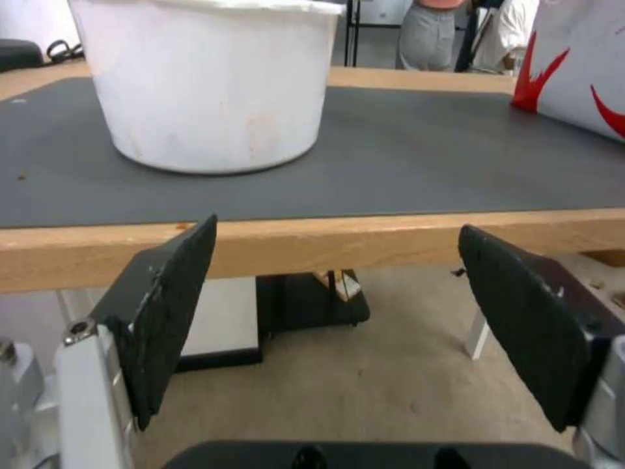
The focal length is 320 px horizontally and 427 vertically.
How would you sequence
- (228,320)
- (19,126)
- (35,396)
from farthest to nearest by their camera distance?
(228,320)
(19,126)
(35,396)

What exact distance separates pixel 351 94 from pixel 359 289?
880 millimetres

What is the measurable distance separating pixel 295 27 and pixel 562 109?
0.417m

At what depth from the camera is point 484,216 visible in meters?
0.244

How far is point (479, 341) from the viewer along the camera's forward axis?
1.162 m

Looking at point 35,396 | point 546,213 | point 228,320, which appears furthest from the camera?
point 228,320

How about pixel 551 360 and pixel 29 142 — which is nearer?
pixel 551 360

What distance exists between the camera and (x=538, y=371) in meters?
0.085

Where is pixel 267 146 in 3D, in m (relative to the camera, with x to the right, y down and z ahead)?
(-0.037, -0.054, 0.258)

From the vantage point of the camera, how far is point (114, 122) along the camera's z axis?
248mm

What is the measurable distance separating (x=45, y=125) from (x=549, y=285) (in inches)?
16.71

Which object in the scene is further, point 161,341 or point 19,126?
point 19,126

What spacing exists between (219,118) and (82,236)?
0.347ft

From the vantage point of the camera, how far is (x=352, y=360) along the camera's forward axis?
3.751 ft

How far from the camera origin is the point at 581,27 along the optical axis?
1.269 ft

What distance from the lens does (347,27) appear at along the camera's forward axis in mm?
2477

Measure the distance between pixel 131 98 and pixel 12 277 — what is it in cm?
11.4

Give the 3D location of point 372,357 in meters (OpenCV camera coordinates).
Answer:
(0.221, 0.340, 1.157)

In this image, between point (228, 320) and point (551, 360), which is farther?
point (228, 320)

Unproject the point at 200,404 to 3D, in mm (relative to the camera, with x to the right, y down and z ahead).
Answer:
(-358, 409, 1001)

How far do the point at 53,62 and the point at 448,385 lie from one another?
4.137 ft

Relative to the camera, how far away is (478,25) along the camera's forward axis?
216.5cm

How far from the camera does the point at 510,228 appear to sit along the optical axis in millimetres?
242
